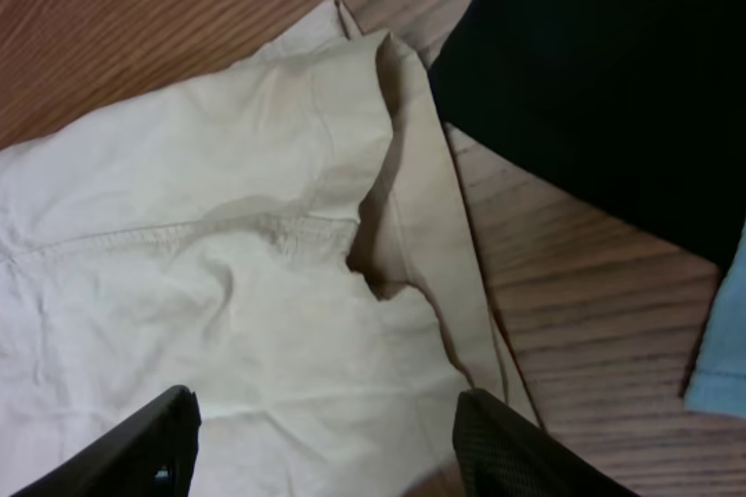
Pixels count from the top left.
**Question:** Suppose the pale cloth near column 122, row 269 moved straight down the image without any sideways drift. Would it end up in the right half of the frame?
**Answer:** No

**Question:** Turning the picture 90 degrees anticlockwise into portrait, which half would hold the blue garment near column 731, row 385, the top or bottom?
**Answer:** Top

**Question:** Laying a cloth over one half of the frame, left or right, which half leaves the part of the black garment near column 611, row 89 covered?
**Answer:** Right

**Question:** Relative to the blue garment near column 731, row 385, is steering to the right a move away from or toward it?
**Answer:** Toward

